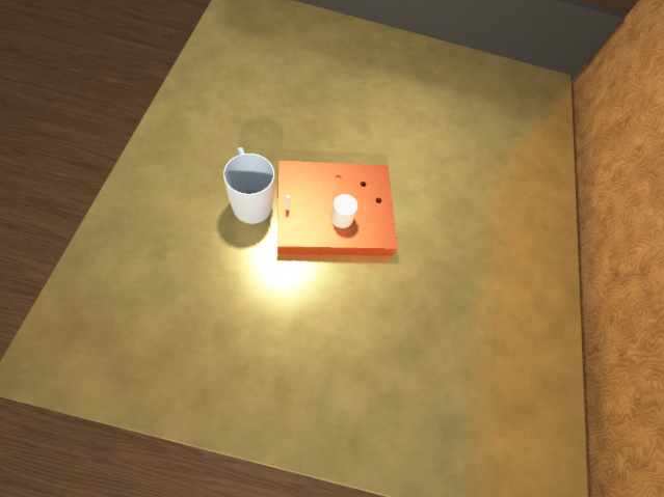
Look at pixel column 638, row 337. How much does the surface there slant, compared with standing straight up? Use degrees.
0 deg

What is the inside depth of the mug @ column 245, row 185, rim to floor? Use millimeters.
104 millimetres

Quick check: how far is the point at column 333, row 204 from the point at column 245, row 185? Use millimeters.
166 millimetres

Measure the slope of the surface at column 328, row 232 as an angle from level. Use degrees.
0 deg

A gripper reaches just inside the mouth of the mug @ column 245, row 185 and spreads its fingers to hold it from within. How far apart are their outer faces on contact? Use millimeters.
78 millimetres

